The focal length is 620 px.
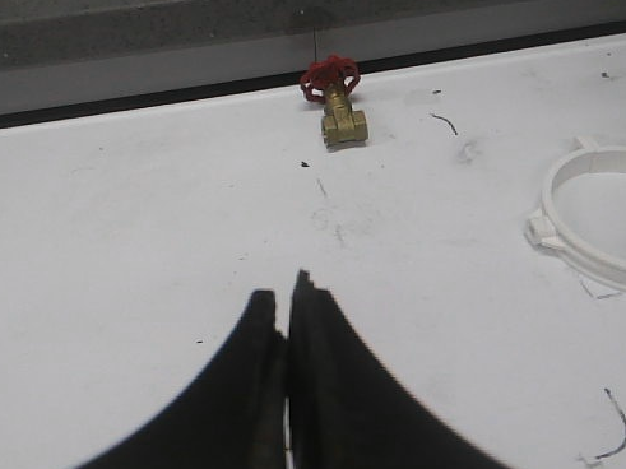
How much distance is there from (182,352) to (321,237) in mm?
123

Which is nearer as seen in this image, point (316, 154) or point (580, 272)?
point (580, 272)

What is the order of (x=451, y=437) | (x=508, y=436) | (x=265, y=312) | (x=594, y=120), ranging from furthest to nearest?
(x=594, y=120), (x=508, y=436), (x=265, y=312), (x=451, y=437)

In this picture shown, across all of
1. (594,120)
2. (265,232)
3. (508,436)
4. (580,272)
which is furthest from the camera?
(594,120)

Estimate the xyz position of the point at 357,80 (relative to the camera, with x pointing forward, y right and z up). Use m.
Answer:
(0.527, 0.038, 0.131)

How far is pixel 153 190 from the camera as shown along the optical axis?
47.7cm

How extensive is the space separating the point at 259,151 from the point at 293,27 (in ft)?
0.377

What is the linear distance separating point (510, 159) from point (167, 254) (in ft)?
0.874

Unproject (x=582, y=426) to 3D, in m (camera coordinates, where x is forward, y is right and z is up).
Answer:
(0.337, 0.139, -0.098)

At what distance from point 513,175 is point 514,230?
0.187 ft

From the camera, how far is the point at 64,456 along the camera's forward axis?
337 millimetres

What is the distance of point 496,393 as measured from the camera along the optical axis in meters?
0.351

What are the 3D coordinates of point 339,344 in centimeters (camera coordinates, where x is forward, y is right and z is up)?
(10.0, 0.4, -1.7)

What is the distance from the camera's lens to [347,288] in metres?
0.405

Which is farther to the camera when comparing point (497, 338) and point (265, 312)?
point (497, 338)

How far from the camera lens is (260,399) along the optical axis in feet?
0.279

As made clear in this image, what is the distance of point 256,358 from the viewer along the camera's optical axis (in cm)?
9.5

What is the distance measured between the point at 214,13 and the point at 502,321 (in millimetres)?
325

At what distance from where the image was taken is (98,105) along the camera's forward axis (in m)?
0.553

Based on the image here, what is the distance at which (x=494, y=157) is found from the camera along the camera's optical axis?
48.5cm

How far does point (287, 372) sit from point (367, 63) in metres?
0.494

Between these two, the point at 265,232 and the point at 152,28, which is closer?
the point at 265,232

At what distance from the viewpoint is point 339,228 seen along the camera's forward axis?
0.440 m
